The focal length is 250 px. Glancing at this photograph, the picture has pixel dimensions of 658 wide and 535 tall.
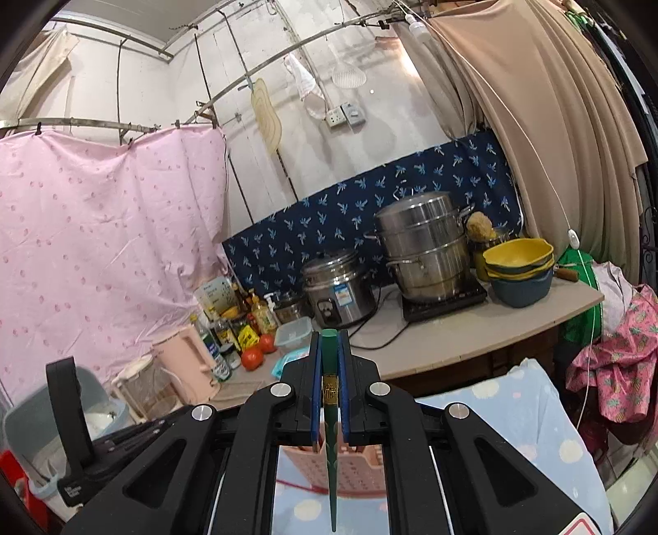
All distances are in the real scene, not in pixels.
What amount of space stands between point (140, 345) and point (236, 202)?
0.911 metres

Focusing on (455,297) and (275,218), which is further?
(275,218)

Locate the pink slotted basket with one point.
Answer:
[357,469]

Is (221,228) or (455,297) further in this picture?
(221,228)

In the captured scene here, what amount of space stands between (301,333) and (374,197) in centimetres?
62.8

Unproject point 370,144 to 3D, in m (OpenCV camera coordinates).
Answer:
(0.189, -0.625, 1.081)

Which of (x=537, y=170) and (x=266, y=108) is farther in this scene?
(x=266, y=108)

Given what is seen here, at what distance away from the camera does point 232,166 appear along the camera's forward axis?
49.34 inches

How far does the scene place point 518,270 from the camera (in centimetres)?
53.4

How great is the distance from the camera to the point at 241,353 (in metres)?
0.931

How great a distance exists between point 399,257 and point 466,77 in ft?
2.746

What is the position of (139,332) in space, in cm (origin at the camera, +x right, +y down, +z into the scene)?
(-69.0, 20.2, 71.5)

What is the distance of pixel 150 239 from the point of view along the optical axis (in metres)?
0.869

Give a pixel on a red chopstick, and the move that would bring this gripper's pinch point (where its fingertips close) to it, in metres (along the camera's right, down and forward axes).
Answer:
[296, 485], offset (-0.065, 0.354, 0.227)

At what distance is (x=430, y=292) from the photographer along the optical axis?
0.743 m

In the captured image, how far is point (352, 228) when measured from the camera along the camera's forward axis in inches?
43.38

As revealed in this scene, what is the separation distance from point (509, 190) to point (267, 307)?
3.833 feet

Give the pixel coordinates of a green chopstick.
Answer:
(331, 473)

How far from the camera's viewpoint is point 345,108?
1.015m

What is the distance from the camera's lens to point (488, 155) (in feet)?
2.714
